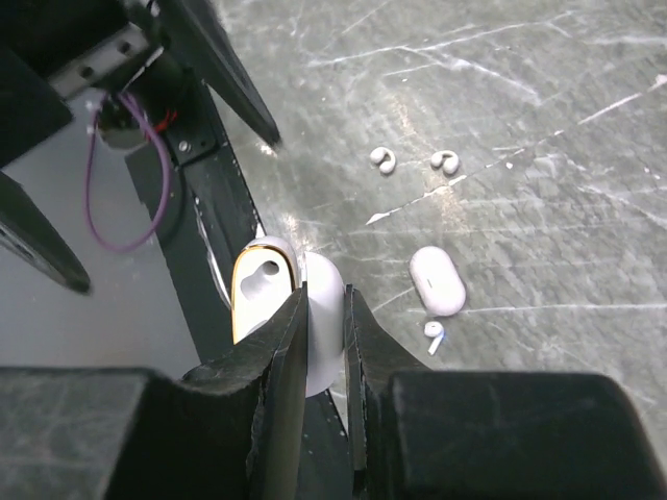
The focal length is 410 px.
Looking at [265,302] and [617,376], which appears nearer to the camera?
[265,302]

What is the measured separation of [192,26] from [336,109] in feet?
1.03

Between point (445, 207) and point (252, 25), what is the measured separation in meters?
0.32

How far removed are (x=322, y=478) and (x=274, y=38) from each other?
1.578 ft

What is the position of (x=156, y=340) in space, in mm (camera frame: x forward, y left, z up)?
(450, 203, -102)

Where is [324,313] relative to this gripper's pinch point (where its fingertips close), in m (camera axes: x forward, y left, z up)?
(-0.012, 0.000, -0.003)

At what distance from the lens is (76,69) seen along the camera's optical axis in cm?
18.0

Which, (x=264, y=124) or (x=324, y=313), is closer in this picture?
(x=324, y=313)

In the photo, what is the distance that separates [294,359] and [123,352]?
1.431 feet

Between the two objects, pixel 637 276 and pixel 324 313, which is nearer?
pixel 324 313

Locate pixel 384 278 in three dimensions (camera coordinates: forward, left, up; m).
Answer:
(0.412, -0.043, -0.031)

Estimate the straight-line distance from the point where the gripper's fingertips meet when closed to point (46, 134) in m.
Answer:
0.14

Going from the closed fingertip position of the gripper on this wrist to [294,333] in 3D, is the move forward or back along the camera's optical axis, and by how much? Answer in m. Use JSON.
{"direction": "back", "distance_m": 0.048}

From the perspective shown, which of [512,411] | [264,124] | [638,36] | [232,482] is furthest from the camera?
[638,36]

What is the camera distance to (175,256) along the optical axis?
1.500ft

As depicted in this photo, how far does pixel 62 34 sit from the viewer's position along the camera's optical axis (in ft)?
0.56

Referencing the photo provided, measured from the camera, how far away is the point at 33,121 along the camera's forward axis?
171mm

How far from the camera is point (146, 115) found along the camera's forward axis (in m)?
0.48

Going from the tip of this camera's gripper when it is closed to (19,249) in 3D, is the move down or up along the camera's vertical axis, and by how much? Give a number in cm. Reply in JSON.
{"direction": "up", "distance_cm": 1.8}

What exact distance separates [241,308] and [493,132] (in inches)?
13.81

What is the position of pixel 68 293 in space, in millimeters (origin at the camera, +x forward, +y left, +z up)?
(483, 324, -54)

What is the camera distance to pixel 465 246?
401mm

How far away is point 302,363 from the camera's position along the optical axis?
0.12 metres

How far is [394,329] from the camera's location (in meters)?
0.40

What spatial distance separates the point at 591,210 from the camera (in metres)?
0.38

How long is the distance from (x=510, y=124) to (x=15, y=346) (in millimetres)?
617

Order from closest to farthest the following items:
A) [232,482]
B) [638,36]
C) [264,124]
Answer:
[232,482] < [264,124] < [638,36]
